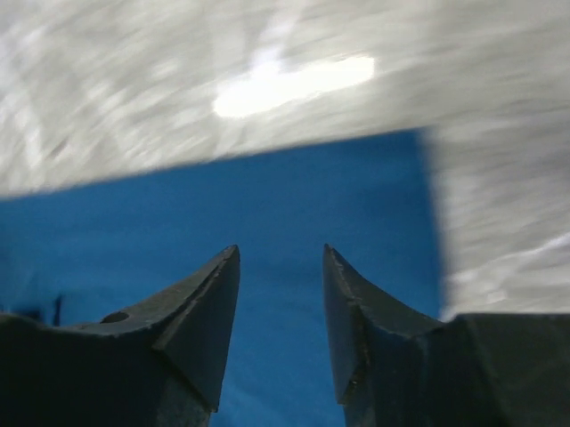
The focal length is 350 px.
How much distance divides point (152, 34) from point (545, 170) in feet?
0.779

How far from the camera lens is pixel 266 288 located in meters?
0.265

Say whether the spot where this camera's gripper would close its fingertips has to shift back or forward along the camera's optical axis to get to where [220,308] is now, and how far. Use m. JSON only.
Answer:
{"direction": "back", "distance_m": 0.036}

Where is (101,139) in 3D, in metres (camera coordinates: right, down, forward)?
(-0.157, -0.060, 0.285)

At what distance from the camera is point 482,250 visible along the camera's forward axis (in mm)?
185

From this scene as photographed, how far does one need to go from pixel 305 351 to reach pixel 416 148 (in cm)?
17.9

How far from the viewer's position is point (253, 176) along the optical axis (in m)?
0.231

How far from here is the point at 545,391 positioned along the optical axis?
0.096 ft

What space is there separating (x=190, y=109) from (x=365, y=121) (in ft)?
0.393

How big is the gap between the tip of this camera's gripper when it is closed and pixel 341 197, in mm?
74

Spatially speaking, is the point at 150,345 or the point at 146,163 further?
the point at 146,163

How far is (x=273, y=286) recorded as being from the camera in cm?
26.2

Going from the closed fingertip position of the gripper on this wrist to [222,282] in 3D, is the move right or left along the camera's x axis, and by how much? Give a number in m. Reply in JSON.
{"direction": "left", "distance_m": 0.018}

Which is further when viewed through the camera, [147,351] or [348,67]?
[348,67]

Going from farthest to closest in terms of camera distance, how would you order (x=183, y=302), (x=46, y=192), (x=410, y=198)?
1. (x=46, y=192)
2. (x=410, y=198)
3. (x=183, y=302)

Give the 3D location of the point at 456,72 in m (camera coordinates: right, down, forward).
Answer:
(0.076, -0.064, 0.160)

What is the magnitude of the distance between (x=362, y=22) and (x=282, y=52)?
46 mm

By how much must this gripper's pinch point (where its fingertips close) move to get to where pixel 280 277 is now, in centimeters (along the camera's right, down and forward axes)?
(-0.3, 2.9, 10.6)

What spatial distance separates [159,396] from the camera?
6.6cm

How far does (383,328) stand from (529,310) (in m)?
0.168

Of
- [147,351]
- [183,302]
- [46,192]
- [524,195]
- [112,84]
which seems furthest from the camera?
[46,192]

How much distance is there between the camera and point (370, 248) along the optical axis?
0.701ft

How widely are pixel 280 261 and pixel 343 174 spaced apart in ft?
0.272

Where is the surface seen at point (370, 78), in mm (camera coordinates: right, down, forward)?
(40, -68, 177)

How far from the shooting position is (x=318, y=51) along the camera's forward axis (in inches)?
7.21

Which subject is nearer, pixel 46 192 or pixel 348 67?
pixel 348 67

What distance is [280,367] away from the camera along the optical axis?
294 millimetres
